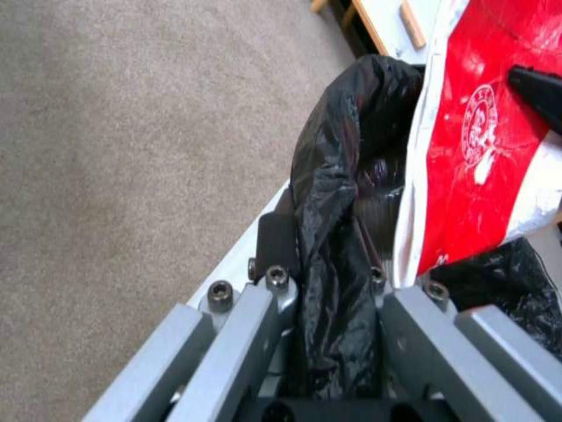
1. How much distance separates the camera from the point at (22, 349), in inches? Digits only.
12.0
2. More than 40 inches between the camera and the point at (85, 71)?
no
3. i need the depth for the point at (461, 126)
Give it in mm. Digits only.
169
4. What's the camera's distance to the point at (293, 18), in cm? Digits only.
95.4
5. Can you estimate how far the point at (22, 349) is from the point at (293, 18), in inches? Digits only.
36.9
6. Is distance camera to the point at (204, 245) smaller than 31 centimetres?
no
